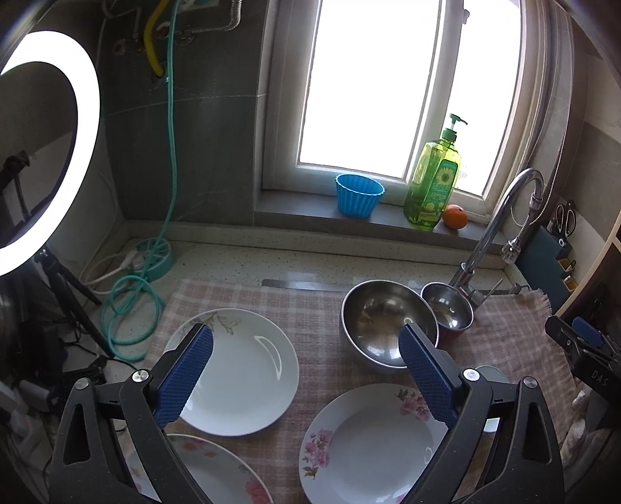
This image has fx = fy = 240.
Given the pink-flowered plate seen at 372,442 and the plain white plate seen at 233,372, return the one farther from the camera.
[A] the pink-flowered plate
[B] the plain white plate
[B] the plain white plate
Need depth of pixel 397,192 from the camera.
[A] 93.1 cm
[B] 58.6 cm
[B] 58.6 cm
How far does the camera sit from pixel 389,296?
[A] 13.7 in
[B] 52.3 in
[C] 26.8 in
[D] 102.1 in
[A] 13.7 in
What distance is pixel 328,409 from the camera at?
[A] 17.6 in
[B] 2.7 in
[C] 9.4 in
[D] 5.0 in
[C] 9.4 in
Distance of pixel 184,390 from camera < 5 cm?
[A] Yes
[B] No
[B] No
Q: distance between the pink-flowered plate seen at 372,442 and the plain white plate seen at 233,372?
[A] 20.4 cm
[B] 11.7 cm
[A] 20.4 cm
